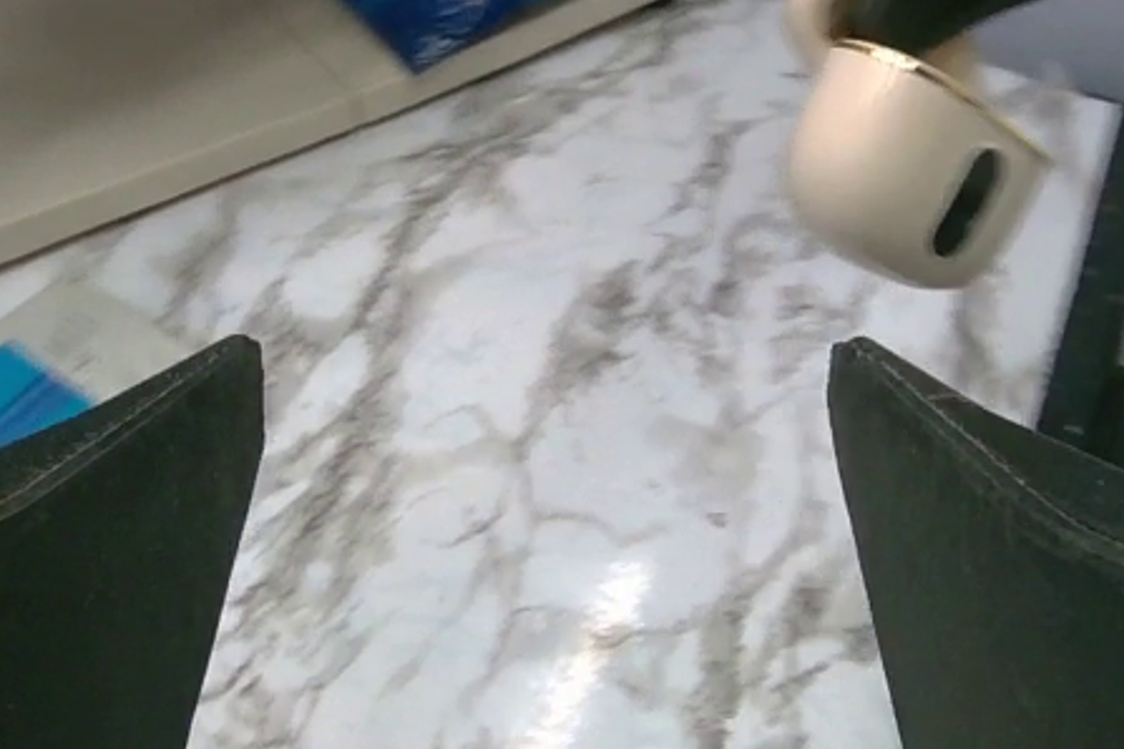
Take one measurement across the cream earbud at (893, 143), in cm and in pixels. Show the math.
Actual size ≈ 5.0 cm
Edges: (790, 34), (996, 252)
Size in the image = √((996 - 790)² + (252 - 34)²) = 300 px
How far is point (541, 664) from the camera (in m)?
0.365
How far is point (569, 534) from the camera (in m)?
0.404
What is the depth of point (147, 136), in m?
0.534
